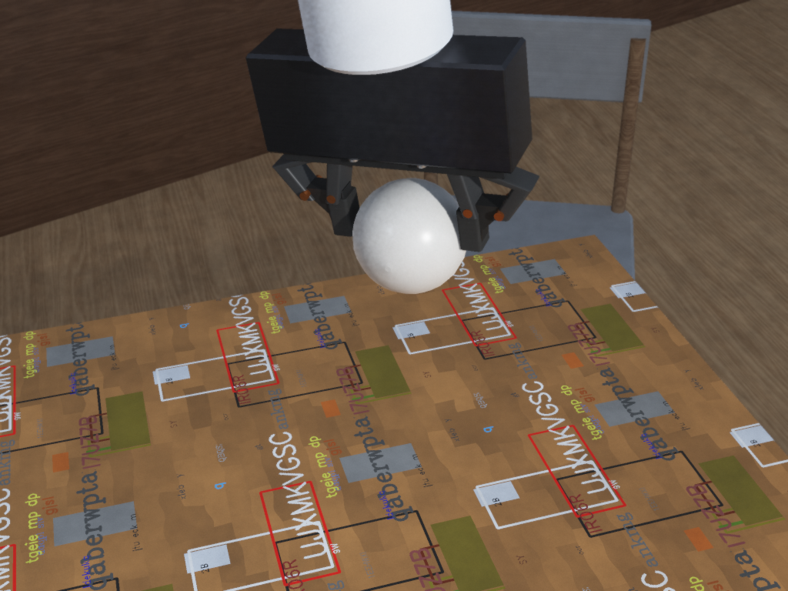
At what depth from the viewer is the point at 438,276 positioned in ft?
1.677

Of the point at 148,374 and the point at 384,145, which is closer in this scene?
the point at 384,145

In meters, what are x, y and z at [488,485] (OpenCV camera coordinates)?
(0.074, 0.149, 0.841)

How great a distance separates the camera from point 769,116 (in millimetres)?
3575

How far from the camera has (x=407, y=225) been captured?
1.634ft

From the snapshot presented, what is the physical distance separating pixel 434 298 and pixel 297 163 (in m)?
0.550

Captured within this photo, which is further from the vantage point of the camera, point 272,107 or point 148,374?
point 148,374

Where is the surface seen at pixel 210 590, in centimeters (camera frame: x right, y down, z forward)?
(-13.0, 20.9, 75.9)

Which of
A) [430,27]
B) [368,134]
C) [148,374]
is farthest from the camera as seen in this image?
[148,374]

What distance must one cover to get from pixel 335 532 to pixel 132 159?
2.504m

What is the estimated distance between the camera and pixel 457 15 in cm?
198.8

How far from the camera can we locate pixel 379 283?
520 millimetres

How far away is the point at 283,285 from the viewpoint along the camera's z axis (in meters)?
2.776

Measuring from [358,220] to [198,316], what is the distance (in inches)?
21.74

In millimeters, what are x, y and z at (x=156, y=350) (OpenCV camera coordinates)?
(-220, 51, 992)

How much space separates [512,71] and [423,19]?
43 millimetres

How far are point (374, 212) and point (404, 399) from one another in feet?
1.451

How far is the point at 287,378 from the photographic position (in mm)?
955

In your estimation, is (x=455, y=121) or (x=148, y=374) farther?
(x=148, y=374)

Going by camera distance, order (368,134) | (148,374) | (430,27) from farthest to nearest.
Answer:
(148,374)
(368,134)
(430,27)

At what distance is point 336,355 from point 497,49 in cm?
56.6

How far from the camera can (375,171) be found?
3.292 m

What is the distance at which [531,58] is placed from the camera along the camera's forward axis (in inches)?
79.07
